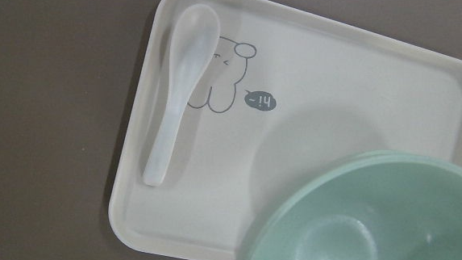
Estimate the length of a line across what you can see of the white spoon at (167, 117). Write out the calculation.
Actual size ≈ 14.7 cm
Edge pixels: (146, 183), (205, 4)
Apparent size = √((205 - 146)² + (183 - 4)²) = 188 px
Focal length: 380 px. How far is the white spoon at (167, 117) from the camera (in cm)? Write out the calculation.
Depth = focal length · actual size / apparent size = 380 · 14.7 / 188 = 29.7 cm
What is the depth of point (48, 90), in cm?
29.4
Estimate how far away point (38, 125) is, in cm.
29.4
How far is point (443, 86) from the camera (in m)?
0.348
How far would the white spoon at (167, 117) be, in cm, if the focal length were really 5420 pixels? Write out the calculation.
Depth = focal length · actual size / apparent size = 5420 · 14.7 / 188 = 423.8 cm
